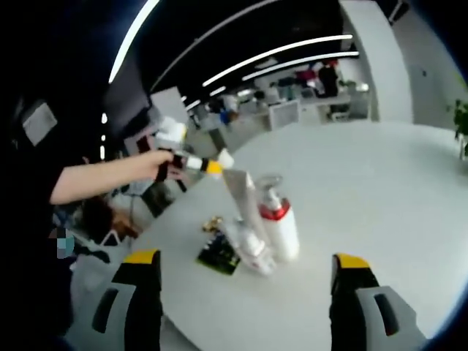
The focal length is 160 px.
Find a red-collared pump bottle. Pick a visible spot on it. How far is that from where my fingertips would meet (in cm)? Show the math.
Where the fingertips would meet: at (255, 246), depth ≈ 12.8 cm
Red-collared pump bottle: at (275, 208), depth ≈ 19.8 cm
Ahead = object depth - fingertip depth = 19.8 - 12.8 = 7.0 cm
Right of the fingertips ≈ 3.1 cm
Down from the fingertips ≈ -2.2 cm
Straight-line distance = √(ahead² + right² + down²) = √(7.0² + 3.1² + (-2.2)²) = 8.0 cm
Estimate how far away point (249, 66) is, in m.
3.74
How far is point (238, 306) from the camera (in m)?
0.20
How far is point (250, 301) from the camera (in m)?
0.21
